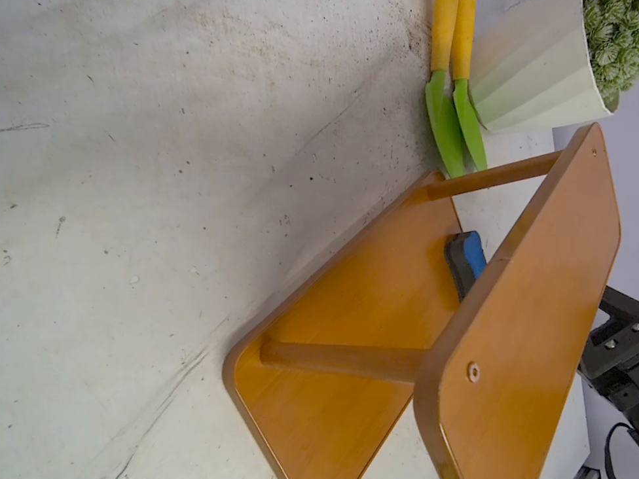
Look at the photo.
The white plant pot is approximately 11.3 centimetres in width.
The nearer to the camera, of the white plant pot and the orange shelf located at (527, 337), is the orange shelf.
